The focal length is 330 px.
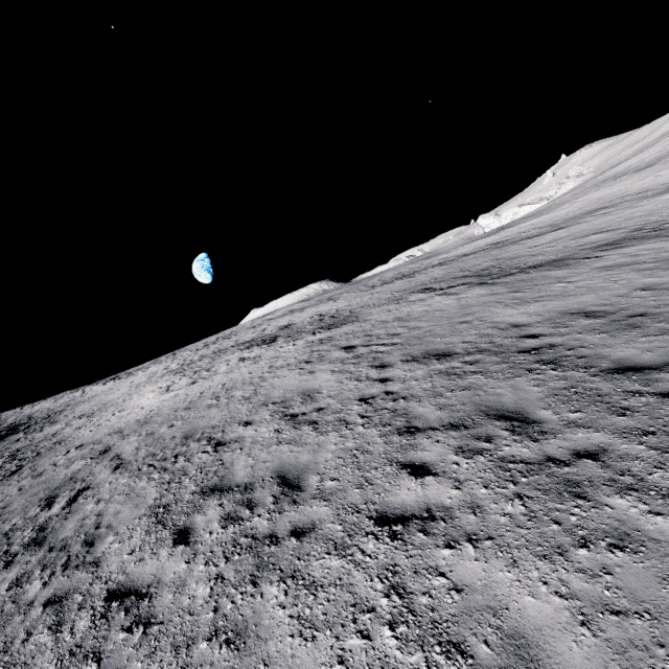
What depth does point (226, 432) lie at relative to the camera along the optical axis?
9.70 meters

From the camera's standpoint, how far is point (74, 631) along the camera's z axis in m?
4.48

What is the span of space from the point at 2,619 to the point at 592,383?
10.5 meters

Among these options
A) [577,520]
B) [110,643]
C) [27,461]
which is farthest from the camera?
[27,461]

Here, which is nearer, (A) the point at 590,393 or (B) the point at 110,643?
(B) the point at 110,643

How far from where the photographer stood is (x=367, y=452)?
627 cm

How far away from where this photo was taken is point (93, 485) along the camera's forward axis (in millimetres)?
9312

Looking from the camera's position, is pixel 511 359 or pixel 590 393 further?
pixel 511 359

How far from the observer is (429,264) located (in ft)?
128

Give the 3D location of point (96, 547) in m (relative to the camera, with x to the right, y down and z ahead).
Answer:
(-4.46, 3.99, 6.28)

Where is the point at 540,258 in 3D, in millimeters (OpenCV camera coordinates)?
(11929, -4379, 19328)

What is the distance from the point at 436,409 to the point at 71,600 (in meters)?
6.84

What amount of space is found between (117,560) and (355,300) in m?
26.3

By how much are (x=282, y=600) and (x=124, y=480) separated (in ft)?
23.2

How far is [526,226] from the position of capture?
39.6m

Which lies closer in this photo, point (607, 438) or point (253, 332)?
point (607, 438)

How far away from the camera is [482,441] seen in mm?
5453

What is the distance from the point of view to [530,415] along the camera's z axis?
5715 mm

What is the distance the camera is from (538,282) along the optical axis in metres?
14.4

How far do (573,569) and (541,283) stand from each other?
43.6ft

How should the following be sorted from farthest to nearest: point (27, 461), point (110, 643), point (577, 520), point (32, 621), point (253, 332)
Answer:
point (253, 332) > point (27, 461) > point (32, 621) > point (110, 643) > point (577, 520)

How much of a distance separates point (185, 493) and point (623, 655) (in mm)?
7039

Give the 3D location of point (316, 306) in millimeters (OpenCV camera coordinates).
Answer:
(-2176, -3294, 39781)
